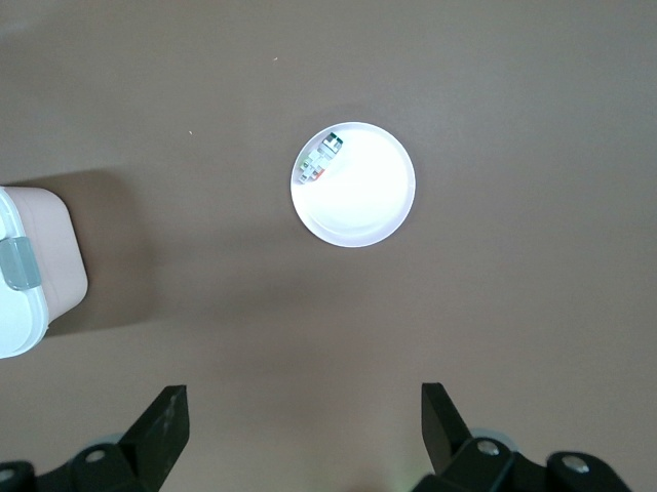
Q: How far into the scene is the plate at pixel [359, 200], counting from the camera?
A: 0.604 metres from the camera.
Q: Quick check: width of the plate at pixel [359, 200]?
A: About 0.184 metres across.
